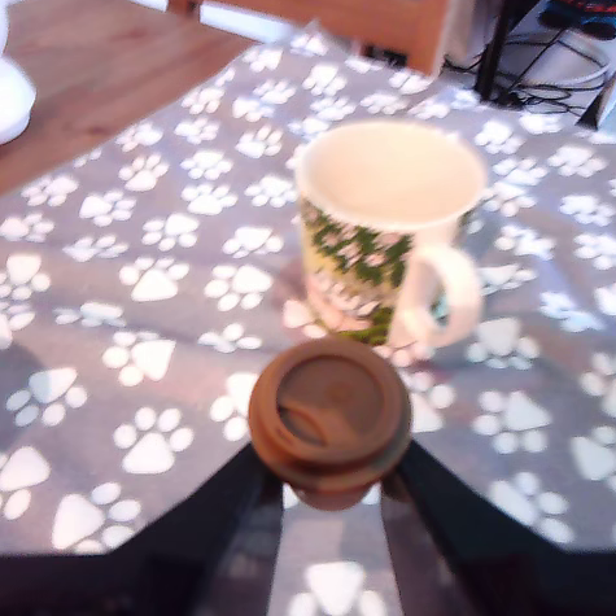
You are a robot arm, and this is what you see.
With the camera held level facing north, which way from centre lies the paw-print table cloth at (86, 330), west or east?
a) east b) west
b
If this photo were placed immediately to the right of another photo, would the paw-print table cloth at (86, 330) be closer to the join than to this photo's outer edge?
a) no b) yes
b
